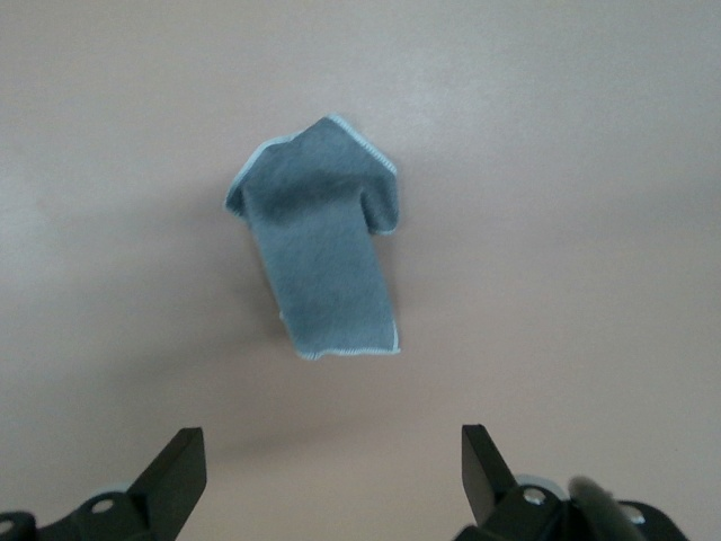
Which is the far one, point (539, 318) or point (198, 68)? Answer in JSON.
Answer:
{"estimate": "point (539, 318)"}
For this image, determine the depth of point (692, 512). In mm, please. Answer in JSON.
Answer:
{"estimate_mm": 479}
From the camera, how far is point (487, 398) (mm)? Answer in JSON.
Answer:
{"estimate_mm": 434}
